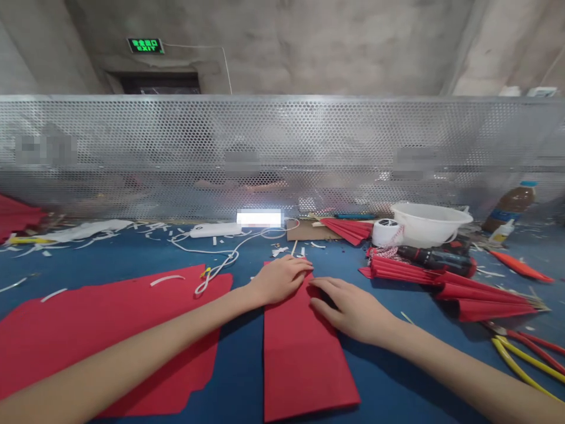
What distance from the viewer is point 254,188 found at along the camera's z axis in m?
1.125

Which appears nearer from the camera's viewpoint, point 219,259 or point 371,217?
point 219,259

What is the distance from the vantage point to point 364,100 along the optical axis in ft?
5.690

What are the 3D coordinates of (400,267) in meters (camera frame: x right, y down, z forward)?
(0.257, 0.161, 0.383)

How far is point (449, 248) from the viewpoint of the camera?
425 millimetres

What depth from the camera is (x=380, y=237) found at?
0.481 m

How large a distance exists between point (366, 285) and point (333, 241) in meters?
0.193

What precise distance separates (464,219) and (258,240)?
545mm

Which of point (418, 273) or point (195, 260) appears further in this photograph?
point (195, 260)

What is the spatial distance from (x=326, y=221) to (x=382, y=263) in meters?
0.240

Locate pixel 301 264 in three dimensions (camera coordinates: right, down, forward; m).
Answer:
(0.040, 0.147, 0.389)

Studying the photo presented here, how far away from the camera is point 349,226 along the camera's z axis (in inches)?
21.77

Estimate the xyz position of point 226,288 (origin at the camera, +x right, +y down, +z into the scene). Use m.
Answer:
(-0.111, 0.206, 0.385)

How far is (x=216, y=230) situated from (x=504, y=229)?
2.841ft

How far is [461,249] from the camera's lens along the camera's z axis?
1.392ft

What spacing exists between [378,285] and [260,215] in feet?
1.390

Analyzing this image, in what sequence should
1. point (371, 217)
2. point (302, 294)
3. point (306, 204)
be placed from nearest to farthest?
point (302, 294) < point (371, 217) < point (306, 204)

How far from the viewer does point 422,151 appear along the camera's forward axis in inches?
54.38

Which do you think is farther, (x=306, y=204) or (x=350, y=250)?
(x=306, y=204)

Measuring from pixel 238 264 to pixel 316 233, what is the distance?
25.3 cm

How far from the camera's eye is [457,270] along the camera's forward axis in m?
0.358

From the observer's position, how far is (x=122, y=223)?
72.3 cm

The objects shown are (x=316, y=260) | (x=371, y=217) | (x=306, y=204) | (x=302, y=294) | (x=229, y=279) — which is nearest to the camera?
(x=302, y=294)
